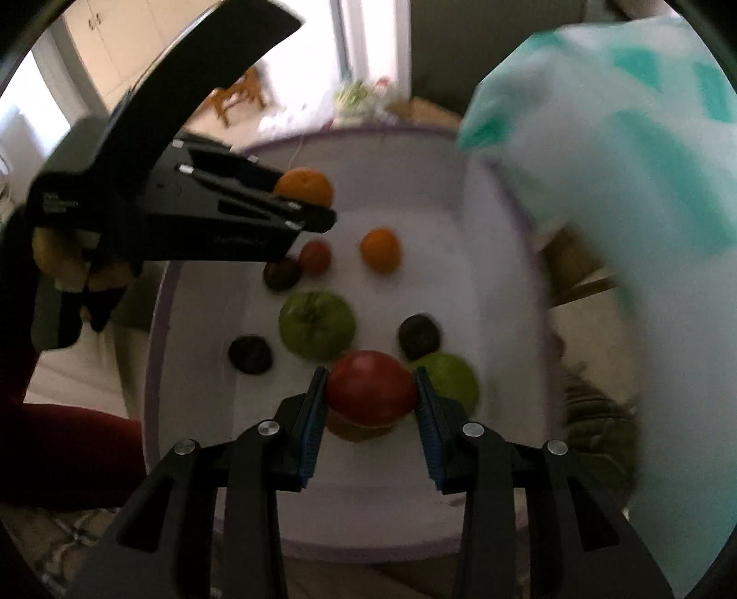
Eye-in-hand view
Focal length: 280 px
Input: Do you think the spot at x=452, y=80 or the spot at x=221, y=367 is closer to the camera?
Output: The spot at x=221, y=367.
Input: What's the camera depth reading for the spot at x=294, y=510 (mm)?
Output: 193 mm.
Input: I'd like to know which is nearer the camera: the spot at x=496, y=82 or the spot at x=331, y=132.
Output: The spot at x=496, y=82.
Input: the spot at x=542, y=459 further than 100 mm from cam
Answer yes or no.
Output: No.
